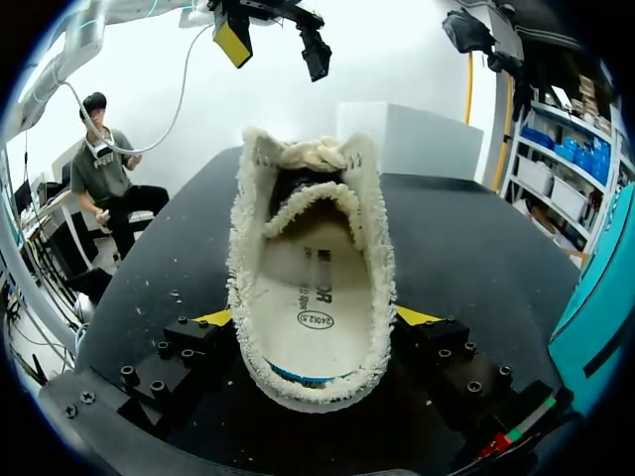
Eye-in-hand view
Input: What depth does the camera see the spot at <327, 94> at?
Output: 1.27 m
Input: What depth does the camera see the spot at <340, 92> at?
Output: 1.27 m
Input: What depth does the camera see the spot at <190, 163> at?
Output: 1.35 m
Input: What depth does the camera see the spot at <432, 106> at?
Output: 1.33 m
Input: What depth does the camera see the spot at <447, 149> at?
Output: 0.37 m
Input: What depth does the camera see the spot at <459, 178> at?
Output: 0.42 m
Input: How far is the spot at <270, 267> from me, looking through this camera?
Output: 0.12 m
